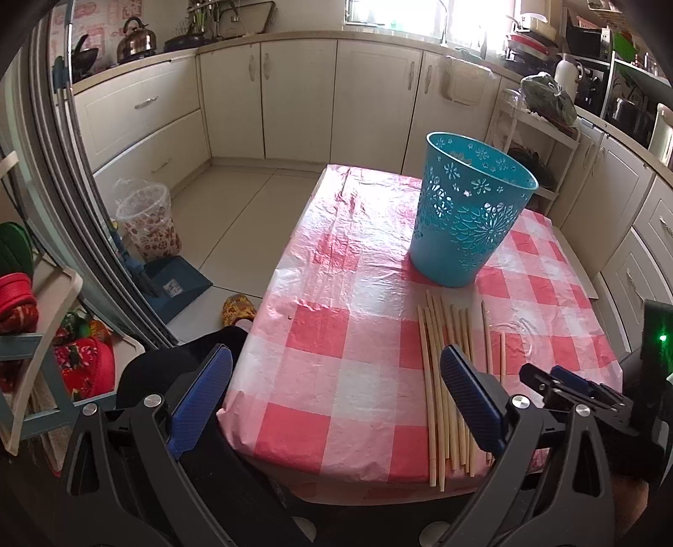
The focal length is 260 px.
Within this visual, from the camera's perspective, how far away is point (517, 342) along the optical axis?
0.250m

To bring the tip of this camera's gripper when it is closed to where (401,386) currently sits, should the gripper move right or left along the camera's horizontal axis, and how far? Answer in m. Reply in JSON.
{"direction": "right", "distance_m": 0.061}

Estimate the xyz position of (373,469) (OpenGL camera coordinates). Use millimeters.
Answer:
(31, -157, -162)

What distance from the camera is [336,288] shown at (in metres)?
0.290

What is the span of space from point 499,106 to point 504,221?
3.387ft

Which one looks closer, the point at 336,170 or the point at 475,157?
the point at 475,157

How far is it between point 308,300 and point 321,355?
6.5 centimetres

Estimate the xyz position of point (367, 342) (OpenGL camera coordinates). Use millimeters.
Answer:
(33, -68, -247)

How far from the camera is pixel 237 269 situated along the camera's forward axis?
0.876m

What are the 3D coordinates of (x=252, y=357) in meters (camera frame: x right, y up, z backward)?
(-0.075, -0.076, -0.218)

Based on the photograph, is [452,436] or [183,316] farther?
[183,316]

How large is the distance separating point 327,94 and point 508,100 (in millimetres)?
804

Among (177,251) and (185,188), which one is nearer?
(177,251)

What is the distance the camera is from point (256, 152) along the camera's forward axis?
1286 mm

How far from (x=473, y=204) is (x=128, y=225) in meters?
0.946

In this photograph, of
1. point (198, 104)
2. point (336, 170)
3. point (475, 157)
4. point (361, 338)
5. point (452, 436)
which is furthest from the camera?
point (198, 104)

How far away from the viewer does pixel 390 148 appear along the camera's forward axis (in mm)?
1140

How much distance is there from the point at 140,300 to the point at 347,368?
0.543m

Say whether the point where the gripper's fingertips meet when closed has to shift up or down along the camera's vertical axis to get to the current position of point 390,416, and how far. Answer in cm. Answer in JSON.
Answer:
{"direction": "down", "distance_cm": 8.9}

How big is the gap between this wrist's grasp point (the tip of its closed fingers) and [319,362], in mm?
109

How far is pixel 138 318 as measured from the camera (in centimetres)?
48.5

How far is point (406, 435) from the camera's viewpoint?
0.183 metres

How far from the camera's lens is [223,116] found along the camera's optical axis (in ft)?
3.694

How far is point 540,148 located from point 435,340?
1272mm

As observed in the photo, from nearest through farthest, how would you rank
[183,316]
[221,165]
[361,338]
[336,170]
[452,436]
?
1. [452,436]
2. [361,338]
3. [336,170]
4. [183,316]
5. [221,165]

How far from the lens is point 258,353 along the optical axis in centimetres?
22.3

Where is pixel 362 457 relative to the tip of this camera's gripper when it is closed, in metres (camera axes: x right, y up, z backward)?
(0.023, -0.113, -0.039)
